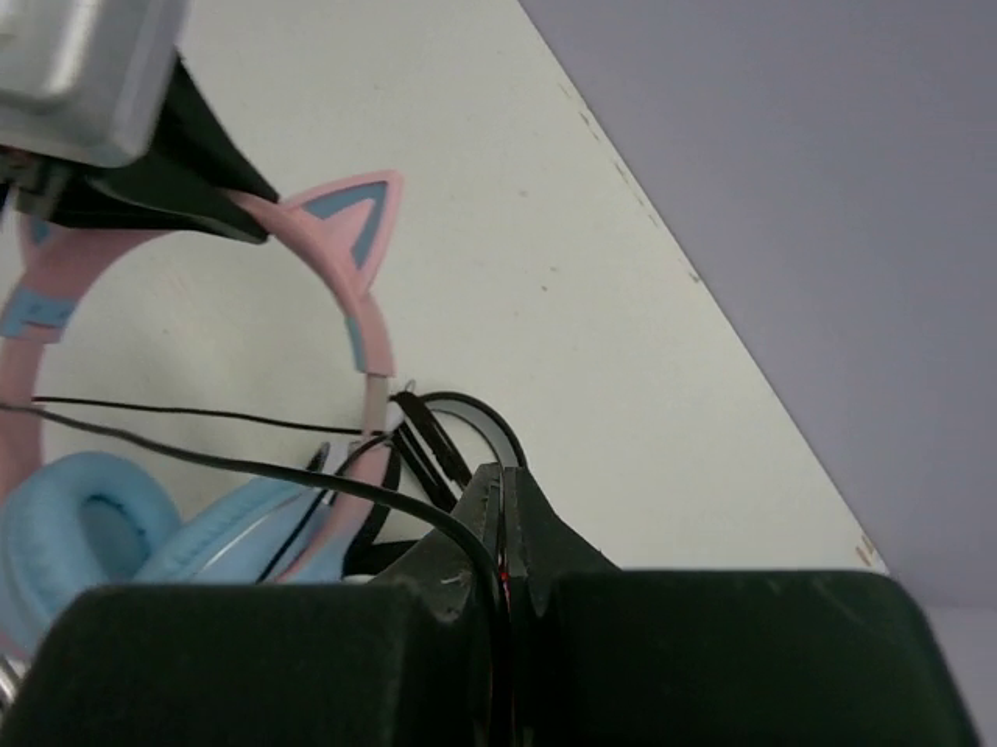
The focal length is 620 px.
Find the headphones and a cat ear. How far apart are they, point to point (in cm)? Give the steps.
Headphones: pixel (88, 520), depth: about 24.2 cm
Cat ear: pixel (354, 209), depth: about 24.9 cm
Offset across the image: about 16.4 cm
Depth offset = 24.9 - 24.2 = 0.7 cm
Straight-line distance = sqrt(offset across the image^2 + depth offset^2) = sqrt(16.4^2 + 0.7^2) = 16.4 cm
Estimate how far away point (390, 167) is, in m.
0.586
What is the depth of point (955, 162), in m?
0.508
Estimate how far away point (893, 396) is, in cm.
64.8
